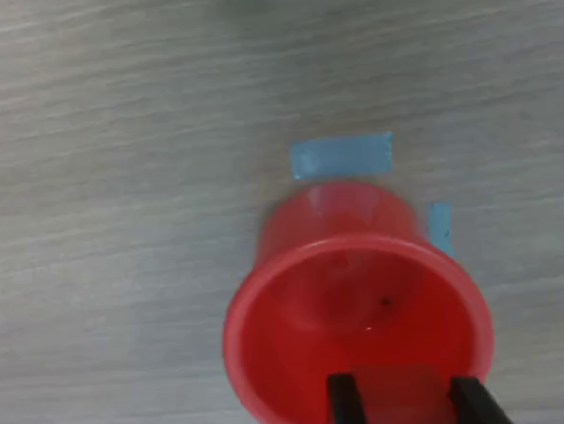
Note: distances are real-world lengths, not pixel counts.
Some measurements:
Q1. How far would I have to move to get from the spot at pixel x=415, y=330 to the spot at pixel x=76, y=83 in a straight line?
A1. Around 17.8 cm, point to point.

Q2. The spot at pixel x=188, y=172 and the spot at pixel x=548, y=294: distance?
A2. Somewhere around 17.9 cm.

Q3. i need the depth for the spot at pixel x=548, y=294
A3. I'd say 28.3 cm.

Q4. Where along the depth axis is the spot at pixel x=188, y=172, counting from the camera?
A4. Maybe 26.1 cm.

